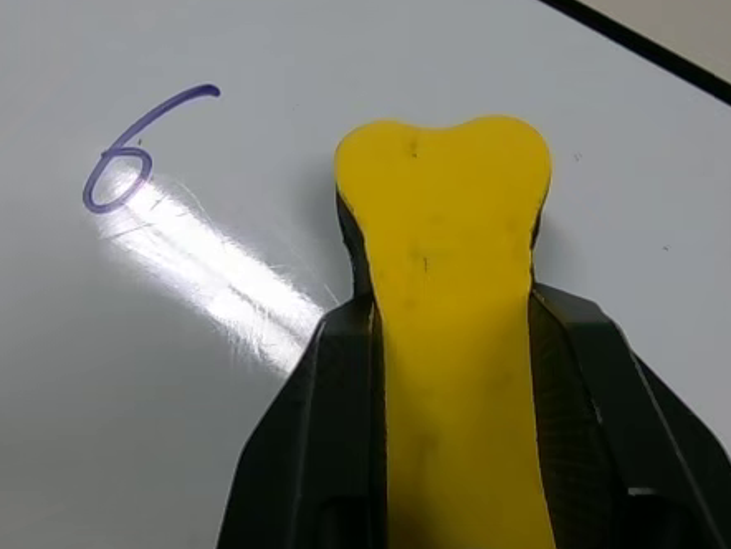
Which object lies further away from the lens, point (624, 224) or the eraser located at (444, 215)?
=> The farther one is point (624, 224).
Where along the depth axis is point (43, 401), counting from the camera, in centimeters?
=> I'd say 12.1 cm.
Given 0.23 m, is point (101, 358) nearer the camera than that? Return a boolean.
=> True
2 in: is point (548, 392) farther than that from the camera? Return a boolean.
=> True
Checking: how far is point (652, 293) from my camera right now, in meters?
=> 0.121 m from the camera.
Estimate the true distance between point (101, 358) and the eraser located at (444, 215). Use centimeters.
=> It's about 7.0 cm.
